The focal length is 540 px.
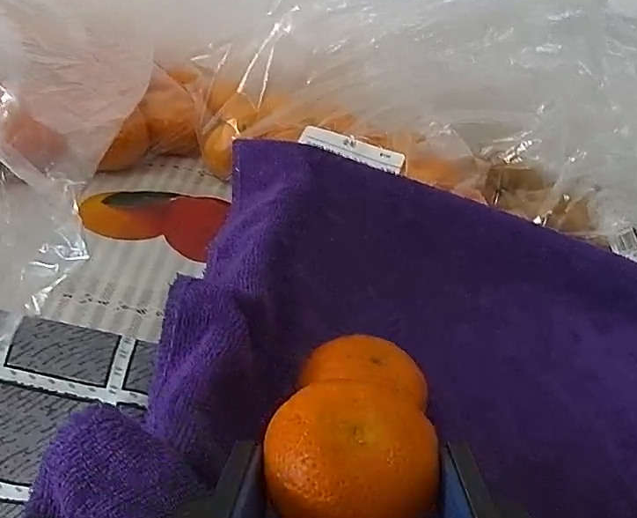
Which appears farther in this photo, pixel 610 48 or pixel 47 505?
pixel 610 48

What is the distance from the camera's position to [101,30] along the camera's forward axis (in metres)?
0.339

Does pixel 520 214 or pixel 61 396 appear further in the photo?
pixel 520 214

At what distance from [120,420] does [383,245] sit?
15.8 cm

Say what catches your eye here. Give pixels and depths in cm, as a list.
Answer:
- purple towel (536, 324): 24.6 cm
- mandarin (351, 465): 10.1 cm

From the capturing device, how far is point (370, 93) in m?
0.305

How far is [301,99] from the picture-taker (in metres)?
0.295

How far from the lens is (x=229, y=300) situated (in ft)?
0.521

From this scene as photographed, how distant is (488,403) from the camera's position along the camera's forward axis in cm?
19.6

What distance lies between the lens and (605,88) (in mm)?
318

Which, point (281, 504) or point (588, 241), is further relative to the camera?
point (588, 241)

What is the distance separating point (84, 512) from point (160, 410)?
35 millimetres

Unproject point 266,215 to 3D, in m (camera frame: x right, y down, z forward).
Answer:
(-0.020, -0.017, 0.207)

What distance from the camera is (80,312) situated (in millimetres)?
188

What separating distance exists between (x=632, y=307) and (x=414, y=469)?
0.216m

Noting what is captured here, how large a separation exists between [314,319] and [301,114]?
0.138 meters

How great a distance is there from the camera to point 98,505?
98 millimetres

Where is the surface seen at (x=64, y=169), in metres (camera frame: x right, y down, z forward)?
(-0.093, -0.034, 0.181)
